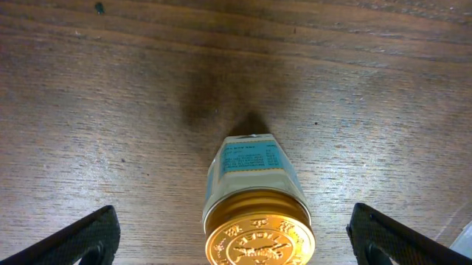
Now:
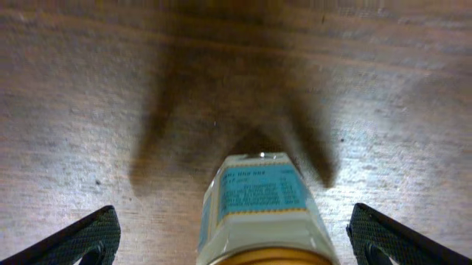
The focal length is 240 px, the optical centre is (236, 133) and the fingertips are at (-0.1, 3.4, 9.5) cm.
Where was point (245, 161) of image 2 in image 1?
[239, 139]
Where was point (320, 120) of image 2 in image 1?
[297, 107]
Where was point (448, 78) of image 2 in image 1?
[392, 74]
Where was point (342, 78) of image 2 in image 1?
[312, 74]
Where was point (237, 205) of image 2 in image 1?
[233, 167]
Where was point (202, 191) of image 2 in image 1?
[206, 167]
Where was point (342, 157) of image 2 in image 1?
[317, 138]
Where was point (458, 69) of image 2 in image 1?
[398, 67]
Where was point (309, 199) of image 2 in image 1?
[288, 165]
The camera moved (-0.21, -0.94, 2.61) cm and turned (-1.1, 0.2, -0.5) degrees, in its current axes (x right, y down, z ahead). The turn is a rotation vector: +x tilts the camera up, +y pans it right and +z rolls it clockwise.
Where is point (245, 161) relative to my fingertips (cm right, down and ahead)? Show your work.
Match in image 1: (239, 139)
Lens distortion: small
Corrected for the turn = (239, 139) rotated by (1.1, -0.2, 0.5) degrees = (238, 134)
Shift in y = 134 − 161 = -27 px
Pixels from centre = 134 − 133 = 1 px
Depth = (focal length × move down − pixels from centre × move ahead) / shift = (240 × (-0.94) − 1 × 2.61) / (-27) = (-225.6 − 2.61) / (-27) = -228.21 / (-27) = 8.5 cm
Right of the camera = (x − centre x) × depth / focal length = (245 − 236) × 8.5 / 240 = 0.3 cm
Down from the camera = (y − centre y) × depth / focal length = (161 − 133) × 8.5 / 240 = 1.0 cm
Offset = (right, down, depth) − fingertips = (0.3, 1.0, 8.5) − (-0.1, 3.4, 9.5) = (0.4, -2.4, -1.0) cm
Between the fingers? no
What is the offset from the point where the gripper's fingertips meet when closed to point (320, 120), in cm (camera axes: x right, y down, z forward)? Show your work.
Match in image 1: (297, 107)
Lens distortion: small
Corrected for the turn = (297, 107) rotated by (1.1, -0.2, 0.5) degrees = (296, 103)
Shift in x = 296 − 320 = -24 px
Pixels from centre = 296 − 236 = 60 px
Depth = (focal length × move right − pixels from centre × move ahead) / shift = (240 × (-0.21) − 60 × 2.61) / (-24) = (-50.4 − 156.6) / (-24) = -207 / (-24) = 8.6 cm
Right of the camera = (x − centre x) × depth / focal length = (320 − 236) × 8.6 / 240 = 3.0 cm
Down from the camera = (y − centre y) × depth / focal length = (120 − 133) × 8.6 / 240 = -0.5 cm
Offset = (right, down, depth) − fingertips = (3.0, -0.5, 8.6) − (-0.1, 3.4, 9.5) = (3.1, -3.9, -0.9) cm
Between the fingers? no
